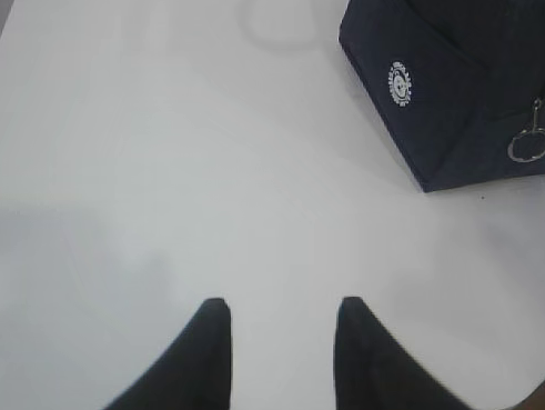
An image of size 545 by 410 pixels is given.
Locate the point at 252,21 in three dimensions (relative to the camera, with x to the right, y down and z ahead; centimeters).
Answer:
(-1.6, -15.1, 44.6)

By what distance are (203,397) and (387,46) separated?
0.313 meters

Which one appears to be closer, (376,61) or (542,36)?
(542,36)

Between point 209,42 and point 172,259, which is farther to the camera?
point 209,42

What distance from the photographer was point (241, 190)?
0.344 m

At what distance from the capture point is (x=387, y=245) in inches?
12.63

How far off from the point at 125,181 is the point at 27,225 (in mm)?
62

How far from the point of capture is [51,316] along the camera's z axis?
11.46 inches

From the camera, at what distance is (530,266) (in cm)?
31.3

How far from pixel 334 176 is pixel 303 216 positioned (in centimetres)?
3.8

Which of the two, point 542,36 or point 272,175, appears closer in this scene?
point 542,36

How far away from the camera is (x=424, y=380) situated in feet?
0.278

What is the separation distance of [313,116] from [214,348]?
0.306 meters

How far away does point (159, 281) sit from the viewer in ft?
0.999

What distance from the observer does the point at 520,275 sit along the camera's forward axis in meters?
0.310

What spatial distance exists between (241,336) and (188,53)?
0.767 feet

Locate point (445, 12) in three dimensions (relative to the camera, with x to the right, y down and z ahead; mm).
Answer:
(93, -103, 292)

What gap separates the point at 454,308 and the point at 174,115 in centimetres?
22.2

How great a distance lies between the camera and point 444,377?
0.274 m

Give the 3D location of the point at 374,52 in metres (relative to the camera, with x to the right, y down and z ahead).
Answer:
(0.071, -0.106, 0.377)

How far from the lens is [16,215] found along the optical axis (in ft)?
1.077
